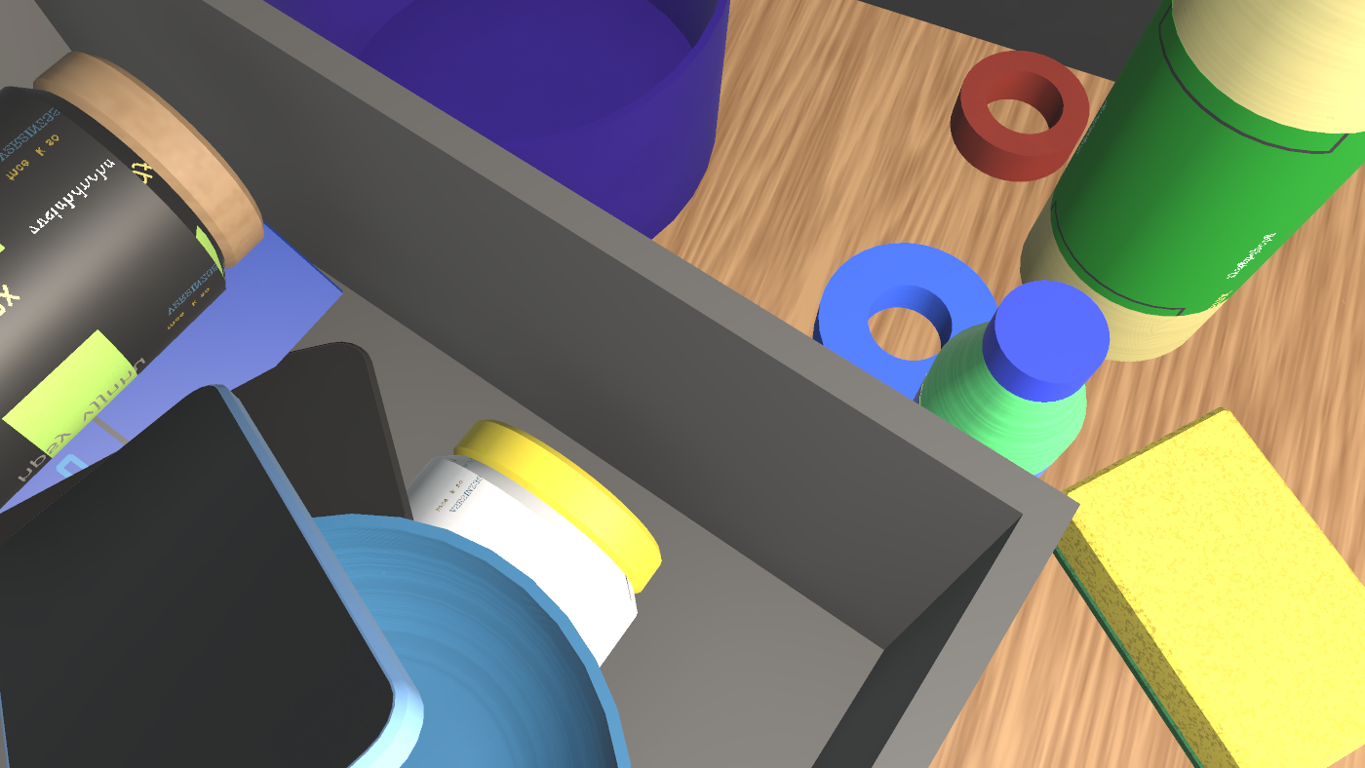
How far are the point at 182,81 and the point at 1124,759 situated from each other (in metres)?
0.385

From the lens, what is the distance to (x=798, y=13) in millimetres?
506

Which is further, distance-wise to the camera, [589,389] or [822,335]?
[822,335]

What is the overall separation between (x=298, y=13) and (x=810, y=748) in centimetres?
33.1

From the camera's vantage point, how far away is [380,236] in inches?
14.24

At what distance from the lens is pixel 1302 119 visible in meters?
0.299

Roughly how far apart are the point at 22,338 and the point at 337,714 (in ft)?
0.430

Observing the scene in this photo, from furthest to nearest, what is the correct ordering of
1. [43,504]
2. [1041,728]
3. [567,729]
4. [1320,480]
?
[1320,480] > [1041,728] > [43,504] > [567,729]

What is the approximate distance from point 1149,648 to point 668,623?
0.531 ft

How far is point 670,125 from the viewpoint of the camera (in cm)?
39.6

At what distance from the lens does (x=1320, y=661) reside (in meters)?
0.363

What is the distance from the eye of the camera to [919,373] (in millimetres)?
416

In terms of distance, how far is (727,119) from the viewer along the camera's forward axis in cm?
48.3

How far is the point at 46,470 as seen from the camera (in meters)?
0.315

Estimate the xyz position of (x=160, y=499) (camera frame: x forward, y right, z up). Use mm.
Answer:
(277, -129, -29)

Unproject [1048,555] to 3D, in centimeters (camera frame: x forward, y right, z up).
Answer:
(23.5, 7.7, -3.6)

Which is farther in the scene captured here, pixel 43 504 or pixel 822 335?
pixel 822 335

